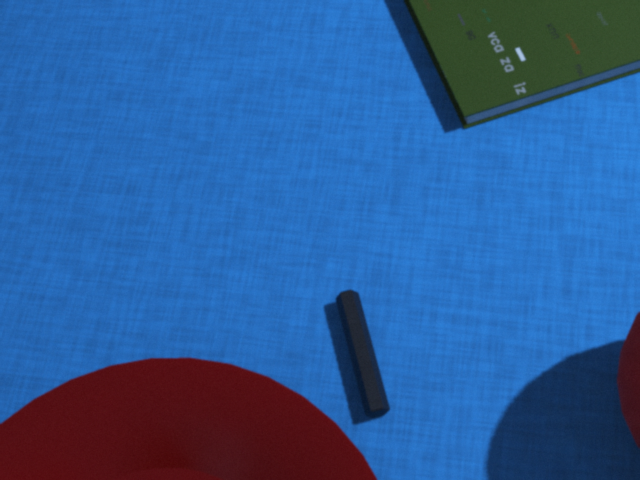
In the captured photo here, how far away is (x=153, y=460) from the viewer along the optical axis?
371 millimetres

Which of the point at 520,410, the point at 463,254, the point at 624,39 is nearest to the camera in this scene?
the point at 520,410

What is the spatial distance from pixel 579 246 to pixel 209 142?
0.16 meters

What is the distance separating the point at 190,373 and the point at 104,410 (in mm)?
34

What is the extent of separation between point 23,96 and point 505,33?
0.22 m

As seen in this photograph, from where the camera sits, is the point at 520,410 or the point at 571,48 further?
the point at 571,48

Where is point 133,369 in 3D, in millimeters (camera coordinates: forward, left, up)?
(377, 69, -48)

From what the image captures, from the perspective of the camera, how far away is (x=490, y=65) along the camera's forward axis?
17.01 inches

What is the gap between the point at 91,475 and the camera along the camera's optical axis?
0.37 m

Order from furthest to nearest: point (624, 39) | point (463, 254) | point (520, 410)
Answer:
point (624, 39) > point (463, 254) > point (520, 410)

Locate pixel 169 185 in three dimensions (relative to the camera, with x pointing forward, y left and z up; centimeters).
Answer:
(43.3, 6.4, 2.3)

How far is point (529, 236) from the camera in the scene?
0.40m

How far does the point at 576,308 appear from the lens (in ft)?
1.27

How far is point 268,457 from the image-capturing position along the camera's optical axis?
1.186 ft

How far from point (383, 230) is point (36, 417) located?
0.15 metres

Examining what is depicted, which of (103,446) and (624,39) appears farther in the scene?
(624,39)

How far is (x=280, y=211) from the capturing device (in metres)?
0.42

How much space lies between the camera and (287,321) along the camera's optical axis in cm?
39.7

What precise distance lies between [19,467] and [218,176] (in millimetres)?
142

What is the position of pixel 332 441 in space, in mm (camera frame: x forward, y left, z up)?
(356, -4, -70)

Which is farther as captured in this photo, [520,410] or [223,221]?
[223,221]

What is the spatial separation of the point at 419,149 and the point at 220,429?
144mm

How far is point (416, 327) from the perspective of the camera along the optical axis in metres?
0.39
